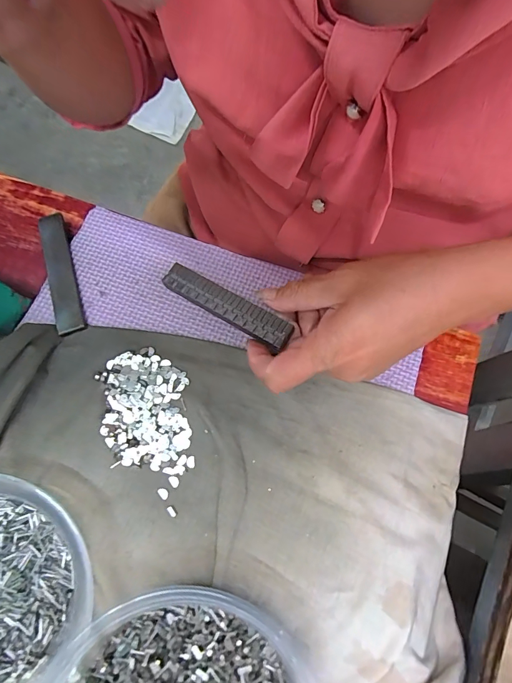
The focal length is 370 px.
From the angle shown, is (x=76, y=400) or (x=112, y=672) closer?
(x=112, y=672)

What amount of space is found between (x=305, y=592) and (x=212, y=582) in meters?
0.05

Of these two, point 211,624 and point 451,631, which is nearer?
point 211,624

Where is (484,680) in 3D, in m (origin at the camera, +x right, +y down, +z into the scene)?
(0.116, 0.173, 0.187)

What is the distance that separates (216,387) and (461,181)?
183 mm

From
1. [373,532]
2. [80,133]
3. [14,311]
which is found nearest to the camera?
[373,532]

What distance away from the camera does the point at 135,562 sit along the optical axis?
214mm

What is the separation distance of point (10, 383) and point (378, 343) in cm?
21.8

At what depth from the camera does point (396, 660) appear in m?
0.20

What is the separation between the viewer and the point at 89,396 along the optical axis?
0.24 m

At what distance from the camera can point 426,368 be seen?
0.26 meters

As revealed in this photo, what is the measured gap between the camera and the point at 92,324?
0.26 meters

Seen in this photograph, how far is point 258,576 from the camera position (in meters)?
0.21

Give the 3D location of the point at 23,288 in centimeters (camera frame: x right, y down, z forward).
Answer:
(-17.1, -3.9, 26.9)

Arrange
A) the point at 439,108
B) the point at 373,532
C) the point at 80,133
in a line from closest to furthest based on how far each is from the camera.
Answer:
the point at 439,108
the point at 373,532
the point at 80,133

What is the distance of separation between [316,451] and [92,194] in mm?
1207

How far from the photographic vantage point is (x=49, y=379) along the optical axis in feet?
0.79

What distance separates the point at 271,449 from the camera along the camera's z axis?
23.3cm

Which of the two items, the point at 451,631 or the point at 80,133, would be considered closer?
the point at 451,631

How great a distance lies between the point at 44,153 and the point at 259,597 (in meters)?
1.41

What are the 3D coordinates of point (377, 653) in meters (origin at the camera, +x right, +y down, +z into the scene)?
(0.068, 0.175, 0.206)

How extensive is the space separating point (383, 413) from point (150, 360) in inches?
6.23

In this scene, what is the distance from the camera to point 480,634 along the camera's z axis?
0.23 meters
